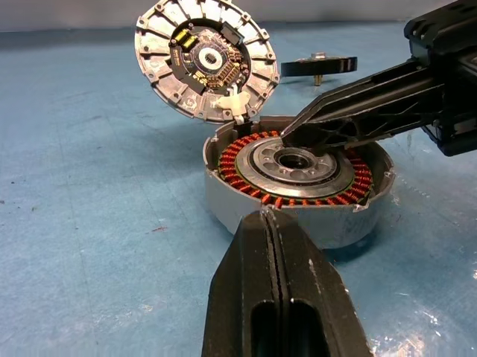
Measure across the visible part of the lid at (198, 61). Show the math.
Physical size: about 9.0 cm
Edge pixels: (138, 61), (276, 61)
Apparent size = 276 - 138 = 138 px
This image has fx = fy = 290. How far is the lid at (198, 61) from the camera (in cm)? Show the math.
Distance = focal length * physical size / apparent size = 290 * 9.0 / 138 = 18.9 cm
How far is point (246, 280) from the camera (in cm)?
6.5
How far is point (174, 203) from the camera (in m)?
0.168
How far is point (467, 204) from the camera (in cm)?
18.0
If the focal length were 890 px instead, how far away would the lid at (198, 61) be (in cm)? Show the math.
Distance = focal length * physical size / apparent size = 890 * 9.0 / 138 = 58.0 cm
